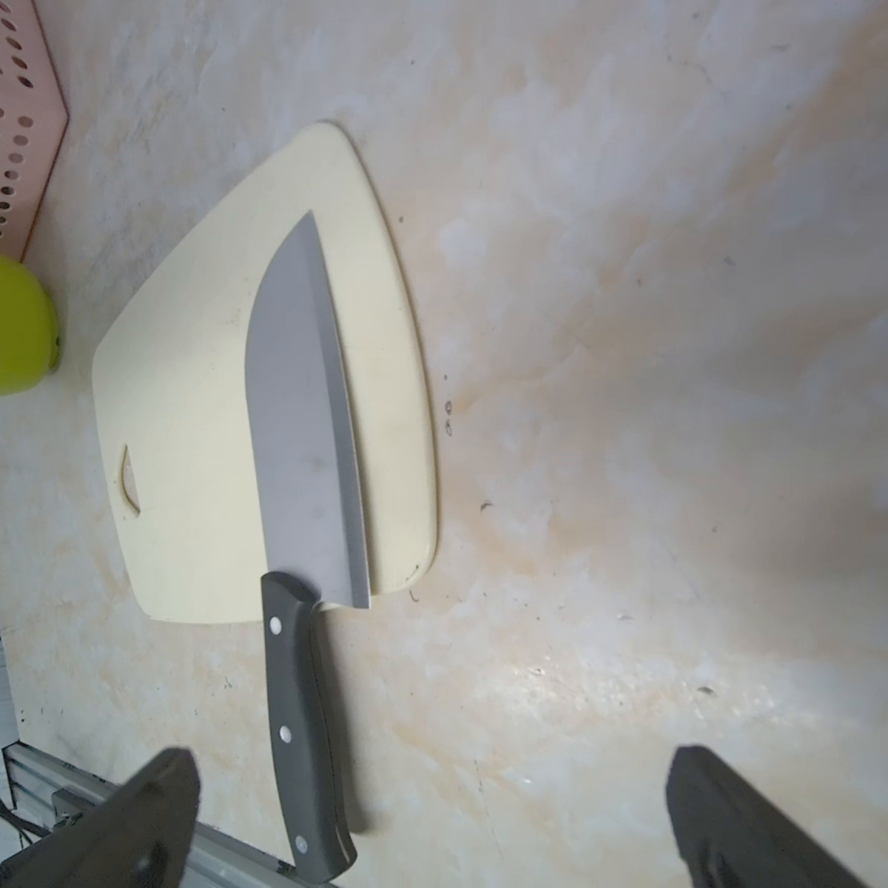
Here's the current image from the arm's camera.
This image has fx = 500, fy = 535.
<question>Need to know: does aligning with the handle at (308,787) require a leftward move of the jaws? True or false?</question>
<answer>true</answer>
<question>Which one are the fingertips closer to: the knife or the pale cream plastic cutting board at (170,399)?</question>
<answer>the knife</answer>
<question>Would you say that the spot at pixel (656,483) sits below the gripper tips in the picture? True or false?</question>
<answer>false</answer>
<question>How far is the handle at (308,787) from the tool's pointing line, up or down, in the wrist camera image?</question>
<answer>down: 12.9 cm</answer>
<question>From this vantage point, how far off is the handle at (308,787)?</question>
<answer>about 21.7 cm</answer>
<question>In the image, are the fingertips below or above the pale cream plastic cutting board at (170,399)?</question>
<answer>below</answer>
